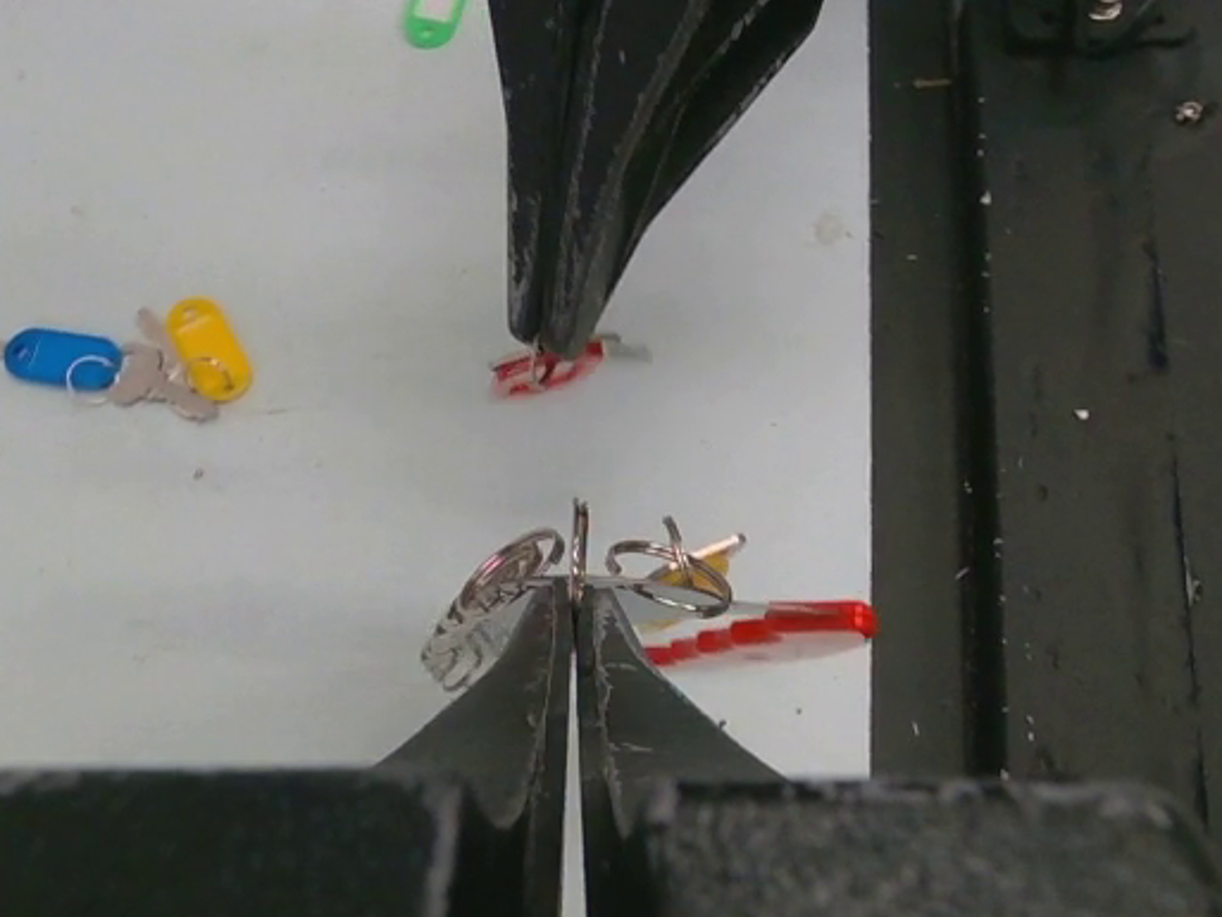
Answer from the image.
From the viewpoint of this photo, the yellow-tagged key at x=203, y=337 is 35.4cm away.
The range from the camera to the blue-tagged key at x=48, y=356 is 35.8cm.
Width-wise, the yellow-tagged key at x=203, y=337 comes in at 2.1cm.
